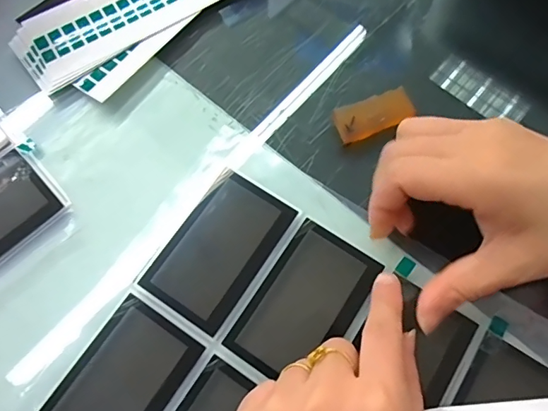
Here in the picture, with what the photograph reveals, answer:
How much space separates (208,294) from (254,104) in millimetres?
125

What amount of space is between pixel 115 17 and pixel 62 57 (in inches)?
1.79

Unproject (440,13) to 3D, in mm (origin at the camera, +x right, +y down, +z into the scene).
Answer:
(148, -171, 412)

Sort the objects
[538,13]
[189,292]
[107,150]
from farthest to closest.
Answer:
1. [538,13]
2. [107,150]
3. [189,292]

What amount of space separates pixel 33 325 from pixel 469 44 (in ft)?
1.341

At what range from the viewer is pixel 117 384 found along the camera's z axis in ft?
0.782

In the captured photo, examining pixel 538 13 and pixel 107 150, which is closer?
pixel 107 150

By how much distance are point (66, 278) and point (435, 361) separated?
0.680ft

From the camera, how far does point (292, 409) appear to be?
18.7 centimetres

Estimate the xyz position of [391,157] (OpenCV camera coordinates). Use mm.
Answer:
(62, -25, 243)

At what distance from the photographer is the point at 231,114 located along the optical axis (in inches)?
11.81

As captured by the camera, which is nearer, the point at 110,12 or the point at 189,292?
the point at 189,292

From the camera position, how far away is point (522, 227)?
212 millimetres

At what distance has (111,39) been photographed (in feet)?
1.027

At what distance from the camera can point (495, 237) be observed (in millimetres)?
220

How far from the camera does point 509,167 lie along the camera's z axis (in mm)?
211

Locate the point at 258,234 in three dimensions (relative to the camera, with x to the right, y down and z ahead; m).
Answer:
(-0.009, 0.017, 0.268)

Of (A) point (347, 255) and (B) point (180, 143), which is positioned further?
(B) point (180, 143)

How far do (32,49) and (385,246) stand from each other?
264 millimetres

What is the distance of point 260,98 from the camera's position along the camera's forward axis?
301 millimetres

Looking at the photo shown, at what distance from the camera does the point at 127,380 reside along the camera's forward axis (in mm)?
238

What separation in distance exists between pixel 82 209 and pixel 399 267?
188mm

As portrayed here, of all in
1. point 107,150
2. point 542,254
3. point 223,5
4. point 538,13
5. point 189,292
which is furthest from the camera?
point 538,13
